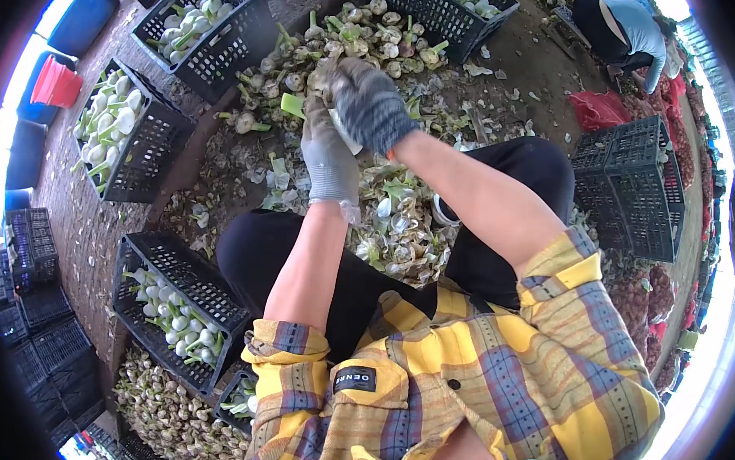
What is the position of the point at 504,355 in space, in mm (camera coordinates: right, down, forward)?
(123, 114, 179)

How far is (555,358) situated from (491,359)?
63 millimetres

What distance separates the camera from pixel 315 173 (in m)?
0.26

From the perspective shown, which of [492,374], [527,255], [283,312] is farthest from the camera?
[283,312]

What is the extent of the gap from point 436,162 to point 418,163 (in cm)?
1.8

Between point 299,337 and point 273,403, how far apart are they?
80 mm

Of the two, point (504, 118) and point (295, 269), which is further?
point (504, 118)

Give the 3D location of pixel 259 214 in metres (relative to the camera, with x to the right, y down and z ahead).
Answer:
(-0.140, -0.019, 0.303)

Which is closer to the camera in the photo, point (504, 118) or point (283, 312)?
point (283, 312)

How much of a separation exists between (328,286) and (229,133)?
680 mm

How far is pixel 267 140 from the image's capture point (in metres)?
0.68

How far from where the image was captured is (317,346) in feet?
0.85

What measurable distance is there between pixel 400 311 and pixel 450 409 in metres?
0.20

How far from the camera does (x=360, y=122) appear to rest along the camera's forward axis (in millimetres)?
223

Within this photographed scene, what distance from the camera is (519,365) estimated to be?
0.521 feet

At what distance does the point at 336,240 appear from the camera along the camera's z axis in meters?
0.29

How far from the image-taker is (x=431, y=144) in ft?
0.73

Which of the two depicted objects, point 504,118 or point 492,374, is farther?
point 504,118

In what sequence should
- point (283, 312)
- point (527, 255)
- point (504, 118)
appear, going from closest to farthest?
point (527, 255) → point (283, 312) → point (504, 118)

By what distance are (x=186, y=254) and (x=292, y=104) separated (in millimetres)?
677

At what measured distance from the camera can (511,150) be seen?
0.28 metres

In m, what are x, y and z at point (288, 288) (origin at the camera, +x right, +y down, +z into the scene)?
(-0.088, 0.066, 0.264)

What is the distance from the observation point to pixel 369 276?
0.39 metres
